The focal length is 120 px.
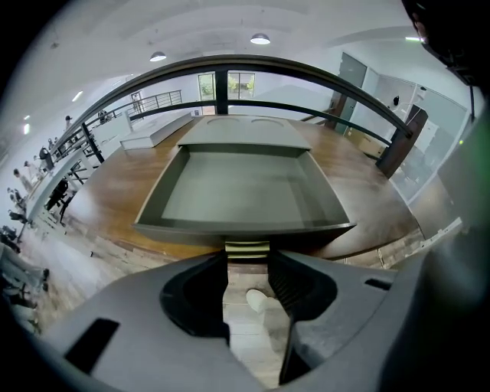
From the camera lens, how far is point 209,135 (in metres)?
0.182

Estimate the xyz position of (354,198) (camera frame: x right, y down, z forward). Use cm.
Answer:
(20.1, 0.7, 17.2)

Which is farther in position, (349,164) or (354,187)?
(349,164)

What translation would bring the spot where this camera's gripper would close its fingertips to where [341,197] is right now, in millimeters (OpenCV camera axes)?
(158, -48, 63)

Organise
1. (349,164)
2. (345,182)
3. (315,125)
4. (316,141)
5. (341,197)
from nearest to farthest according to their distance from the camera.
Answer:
(341,197)
(345,182)
(349,164)
(316,141)
(315,125)

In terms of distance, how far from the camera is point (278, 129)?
22.3cm

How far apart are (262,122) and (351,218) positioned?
283 millimetres

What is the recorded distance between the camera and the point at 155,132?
26.6 centimetres

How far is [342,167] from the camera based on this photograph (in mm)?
242

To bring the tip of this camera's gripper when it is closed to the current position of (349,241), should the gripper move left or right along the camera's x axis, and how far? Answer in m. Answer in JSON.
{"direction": "right", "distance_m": 0.127}

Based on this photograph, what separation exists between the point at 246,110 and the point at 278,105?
1.483 m

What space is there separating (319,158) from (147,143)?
482mm

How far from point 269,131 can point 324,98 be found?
8.042 feet

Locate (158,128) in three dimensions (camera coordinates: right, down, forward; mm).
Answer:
(-276, -206, 280)

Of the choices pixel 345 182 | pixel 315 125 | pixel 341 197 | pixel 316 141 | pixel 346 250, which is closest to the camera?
pixel 346 250

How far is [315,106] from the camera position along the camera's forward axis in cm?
160.9

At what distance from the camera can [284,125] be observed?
260mm

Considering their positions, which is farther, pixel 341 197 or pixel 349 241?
pixel 341 197

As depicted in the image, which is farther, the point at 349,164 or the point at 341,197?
the point at 349,164

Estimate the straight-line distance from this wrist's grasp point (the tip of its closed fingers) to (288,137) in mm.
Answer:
187

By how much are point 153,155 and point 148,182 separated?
119 millimetres

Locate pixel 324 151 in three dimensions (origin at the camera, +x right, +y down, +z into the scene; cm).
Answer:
(22.8, -12.9, 29.2)

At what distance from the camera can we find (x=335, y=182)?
0.200 m

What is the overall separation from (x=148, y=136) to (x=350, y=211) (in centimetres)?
50.0

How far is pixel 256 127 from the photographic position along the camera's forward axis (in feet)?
0.698

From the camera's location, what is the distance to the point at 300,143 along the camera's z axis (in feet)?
0.571
